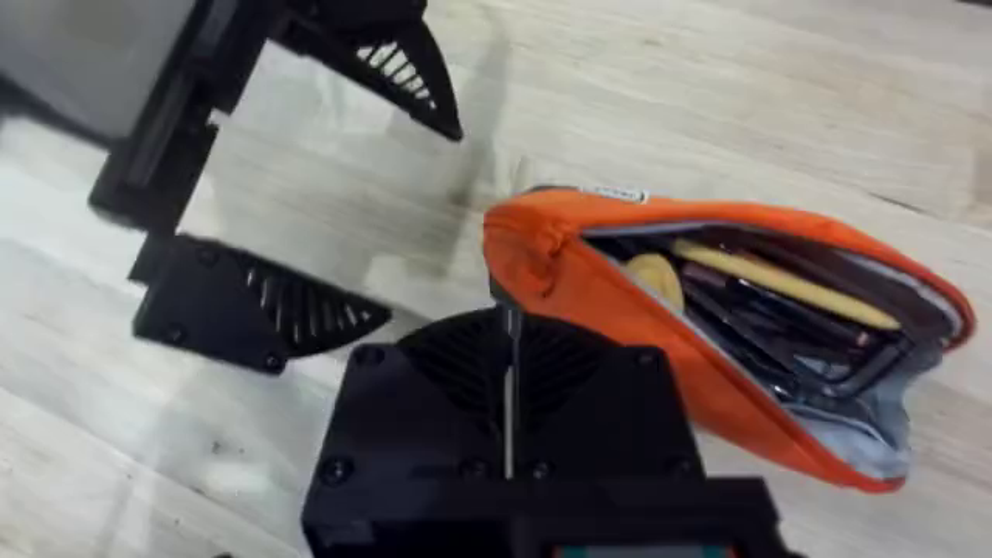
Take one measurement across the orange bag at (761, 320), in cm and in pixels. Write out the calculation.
Physical size ≈ 21.4 cm
Endpoints: (505, 202), (903, 386)
Size in the image = √((903 − 505)² + (386 − 202)²) = 438 px
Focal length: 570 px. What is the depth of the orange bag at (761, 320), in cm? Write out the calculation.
Distance = focal length × physical size / size in the image = 570 × 21.4 / 438 = 27.8 cm
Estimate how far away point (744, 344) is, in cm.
30.3
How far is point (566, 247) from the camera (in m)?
0.257
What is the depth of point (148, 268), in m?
0.214
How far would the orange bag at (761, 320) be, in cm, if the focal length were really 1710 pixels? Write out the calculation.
Distance = focal length × physical size / size in the image = 1710 × 21.4 / 438 = 83.5 cm
